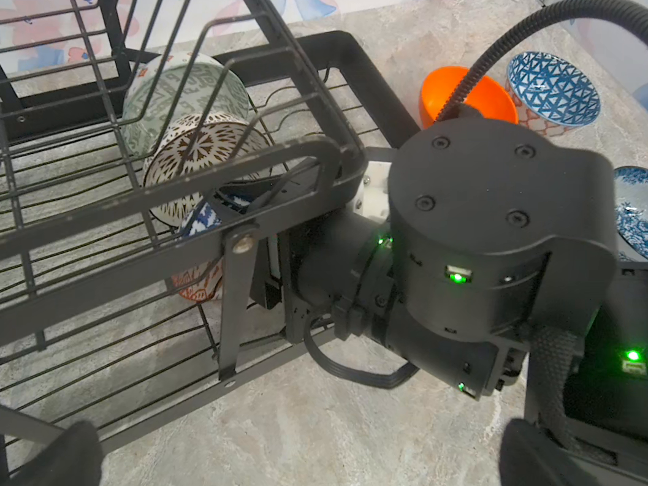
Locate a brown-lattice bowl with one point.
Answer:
[198,160]

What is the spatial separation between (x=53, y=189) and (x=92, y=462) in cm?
37.4

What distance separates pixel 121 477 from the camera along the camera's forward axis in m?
0.304

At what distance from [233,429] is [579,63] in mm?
678

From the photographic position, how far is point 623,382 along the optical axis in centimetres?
16.3

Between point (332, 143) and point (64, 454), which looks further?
point (332, 143)

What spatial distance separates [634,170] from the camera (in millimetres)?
474

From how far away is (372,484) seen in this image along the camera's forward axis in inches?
13.29

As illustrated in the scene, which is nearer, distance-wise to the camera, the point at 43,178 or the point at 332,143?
the point at 332,143

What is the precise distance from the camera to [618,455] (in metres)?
0.159

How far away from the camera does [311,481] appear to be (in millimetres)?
330

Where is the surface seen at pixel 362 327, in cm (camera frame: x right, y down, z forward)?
(1.8, 3.9, 21.0)

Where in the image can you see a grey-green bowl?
(186, 95)

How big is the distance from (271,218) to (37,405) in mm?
272

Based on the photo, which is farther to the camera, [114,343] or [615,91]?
[615,91]

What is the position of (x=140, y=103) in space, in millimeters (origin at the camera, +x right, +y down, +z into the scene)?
(-155, -109, 328)

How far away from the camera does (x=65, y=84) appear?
438mm

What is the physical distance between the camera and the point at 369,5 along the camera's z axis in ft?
2.028

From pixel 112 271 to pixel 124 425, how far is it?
0.224 meters
